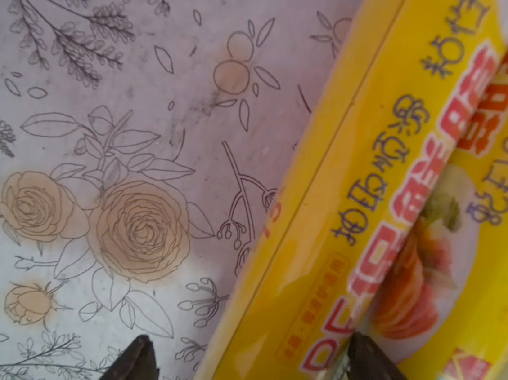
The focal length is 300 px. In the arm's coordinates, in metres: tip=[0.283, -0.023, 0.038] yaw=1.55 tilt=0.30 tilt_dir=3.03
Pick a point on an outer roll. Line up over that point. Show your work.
Outer roll: at (339, 185)
Spot straight below the gripper: (256, 344)
Gap right in the picture ≈ 0.020 m
Gap up in the picture ≈ 0.050 m
Picture right, in the arm's axes = (cos(yaw), sin(yaw)) = (cos(1.55), sin(1.55)) = (0.021, 1.000)
Picture up, in the arm's axes = (-sin(yaw), cos(yaw)) = (-1.000, 0.021)
Move = gap right × picture right + gap up × picture up = 0.020 × (0.021, 1.000) + 0.050 × (-1.000, 0.021) = (-0.050, 0.021) m
New position = tip + move = (0.283, -0.023) + (-0.050, 0.021) = (0.233, -0.002) m
Distance to move = √((-0.050)² + 0.021²) = 0.054 m
Lined up before the move (within 0.02 m)? 0.054 ≥ 0.02, so no
